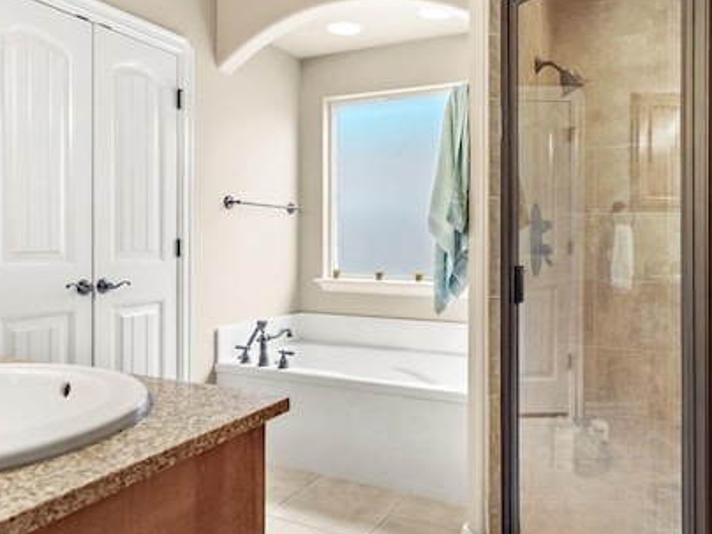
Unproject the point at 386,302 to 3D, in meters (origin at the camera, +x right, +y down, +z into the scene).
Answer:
(0.21, 0.23, 3.60)

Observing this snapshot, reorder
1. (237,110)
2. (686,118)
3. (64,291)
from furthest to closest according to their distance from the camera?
1. (237,110)
2. (64,291)
3. (686,118)

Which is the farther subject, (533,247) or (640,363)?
(533,247)

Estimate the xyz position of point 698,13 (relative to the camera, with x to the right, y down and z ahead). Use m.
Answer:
(0.80, -0.59, 1.24)

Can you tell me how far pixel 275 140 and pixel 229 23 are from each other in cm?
79

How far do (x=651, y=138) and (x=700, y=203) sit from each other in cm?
28

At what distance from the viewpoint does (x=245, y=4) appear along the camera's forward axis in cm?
293

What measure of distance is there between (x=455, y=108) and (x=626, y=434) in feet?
4.40

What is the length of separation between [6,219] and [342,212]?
2059 mm

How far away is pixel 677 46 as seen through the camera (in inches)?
51.9

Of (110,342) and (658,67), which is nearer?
(658,67)

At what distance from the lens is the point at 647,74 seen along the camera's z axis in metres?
1.45

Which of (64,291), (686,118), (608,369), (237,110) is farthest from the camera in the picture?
(237,110)

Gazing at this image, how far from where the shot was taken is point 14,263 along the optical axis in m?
2.19

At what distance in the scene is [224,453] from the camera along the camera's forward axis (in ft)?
2.67

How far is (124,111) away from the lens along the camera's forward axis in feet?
8.40

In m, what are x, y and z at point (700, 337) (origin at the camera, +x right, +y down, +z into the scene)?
(0.81, 0.17, 1.25)

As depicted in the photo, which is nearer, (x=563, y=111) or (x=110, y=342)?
(x=563, y=111)

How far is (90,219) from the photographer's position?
7.99 feet

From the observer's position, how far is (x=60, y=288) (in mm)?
2342

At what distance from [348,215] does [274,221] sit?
1.65 feet

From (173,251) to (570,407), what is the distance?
1989 mm

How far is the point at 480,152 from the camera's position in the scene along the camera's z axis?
6.09ft
